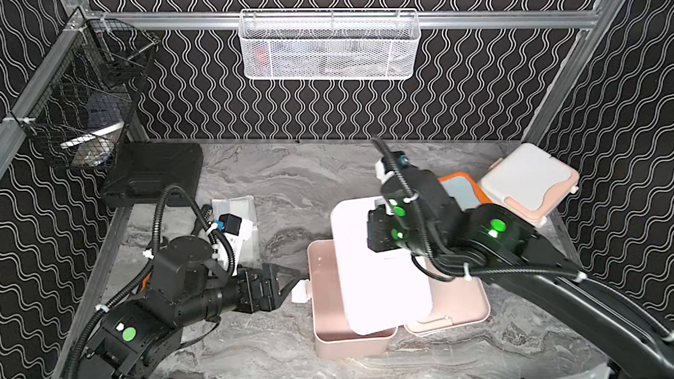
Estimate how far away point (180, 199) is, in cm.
104.4
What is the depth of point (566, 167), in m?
0.973
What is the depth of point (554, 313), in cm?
44.8
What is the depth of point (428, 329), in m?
0.751
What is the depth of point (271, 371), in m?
0.827
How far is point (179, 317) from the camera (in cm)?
53.3
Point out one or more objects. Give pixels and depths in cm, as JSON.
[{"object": "black plastic tool case", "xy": [172, 172], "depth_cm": 109.3}]
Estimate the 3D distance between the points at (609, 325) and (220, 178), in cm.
93.8
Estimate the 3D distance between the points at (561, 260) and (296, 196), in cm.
73.3
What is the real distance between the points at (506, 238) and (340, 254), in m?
0.288
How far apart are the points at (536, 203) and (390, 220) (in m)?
0.481
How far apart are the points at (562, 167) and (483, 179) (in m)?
0.200
